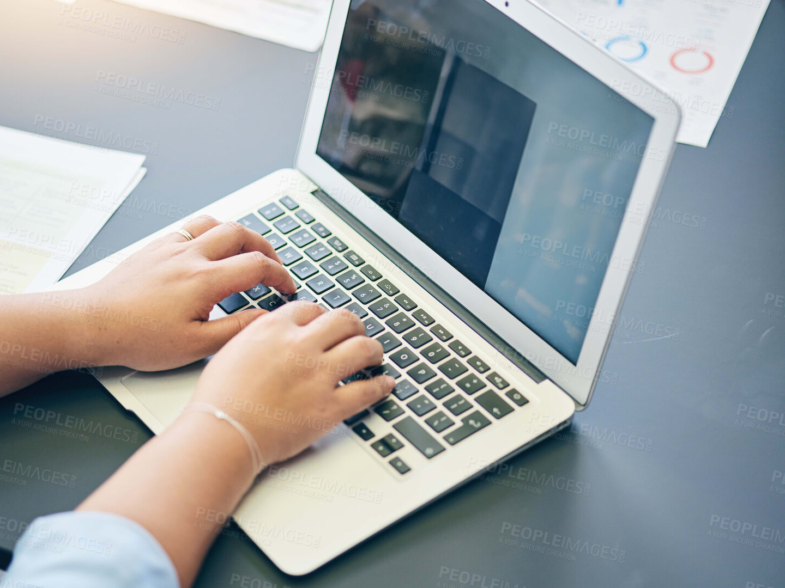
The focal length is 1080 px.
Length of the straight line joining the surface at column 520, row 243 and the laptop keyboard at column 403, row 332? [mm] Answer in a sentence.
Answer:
The 3D distance between the surface at column 520, row 243 and the laptop keyboard at column 403, row 332 comes to 109 mm.
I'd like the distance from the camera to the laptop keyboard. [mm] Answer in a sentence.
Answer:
In this image, the depth of the laptop keyboard is roughly 805 mm.
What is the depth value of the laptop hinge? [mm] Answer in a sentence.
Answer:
The distance between the lens and the laptop hinge is 844 mm.
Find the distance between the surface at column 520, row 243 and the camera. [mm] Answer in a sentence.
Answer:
The camera is separated from the surface at column 520, row 243 by 770 mm.
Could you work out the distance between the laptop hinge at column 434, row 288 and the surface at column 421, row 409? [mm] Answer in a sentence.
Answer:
The actual distance between the laptop hinge at column 434, row 288 and the surface at column 421, row 409 is close to 126 mm.
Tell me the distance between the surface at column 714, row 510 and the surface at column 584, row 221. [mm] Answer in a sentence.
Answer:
The Euclidean distance from the surface at column 714, row 510 to the surface at column 584, row 221 measures 226 mm.
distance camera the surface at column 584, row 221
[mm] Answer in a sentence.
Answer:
Along the camera's viewing axis, the surface at column 584, row 221 is 721 mm out.
